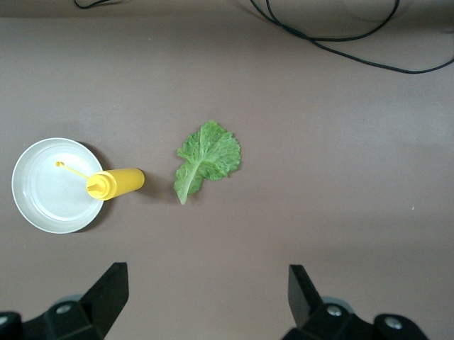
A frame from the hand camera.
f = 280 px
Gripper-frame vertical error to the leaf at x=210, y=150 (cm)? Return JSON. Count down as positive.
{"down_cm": -5.6}
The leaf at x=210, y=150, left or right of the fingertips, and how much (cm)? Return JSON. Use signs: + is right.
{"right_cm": -2.3}
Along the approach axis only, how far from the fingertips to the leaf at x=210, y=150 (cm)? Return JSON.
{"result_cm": 40.0}
